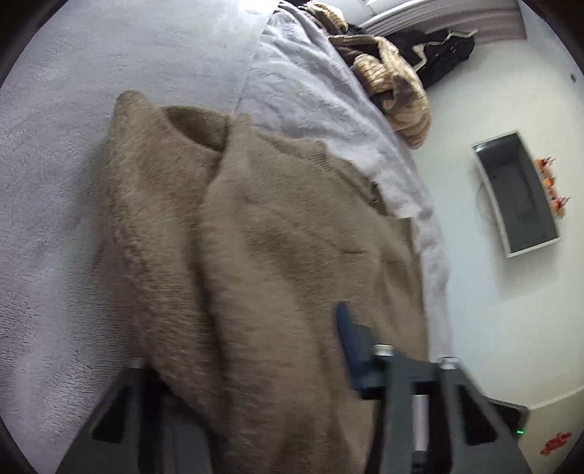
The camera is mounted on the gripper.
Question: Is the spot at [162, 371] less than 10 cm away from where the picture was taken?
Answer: yes

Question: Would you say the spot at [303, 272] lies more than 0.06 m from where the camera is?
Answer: yes

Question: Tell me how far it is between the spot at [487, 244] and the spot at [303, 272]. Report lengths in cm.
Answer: Straight-line distance, the spot at [487, 244] to the spot at [303, 272]: 141.1 cm.

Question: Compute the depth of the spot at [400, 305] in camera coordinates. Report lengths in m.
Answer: Along the camera's viewing axis, the spot at [400, 305] is 0.271 m out.

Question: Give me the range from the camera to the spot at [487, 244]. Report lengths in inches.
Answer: Along the camera's viewing axis, the spot at [487, 244] is 38.3 in out.

